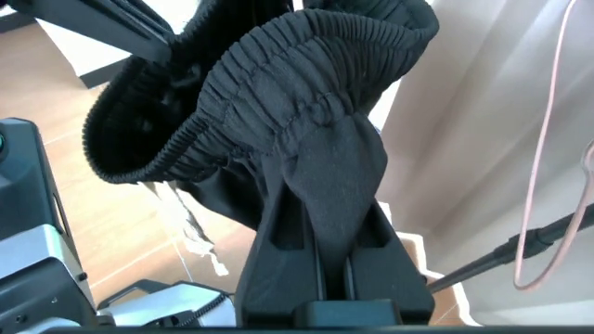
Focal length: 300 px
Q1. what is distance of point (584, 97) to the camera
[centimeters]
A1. Roughly 49.6 centimeters from the viewpoint.

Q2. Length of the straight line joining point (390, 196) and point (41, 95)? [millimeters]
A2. Roughly 1926 millimeters in a straight line.

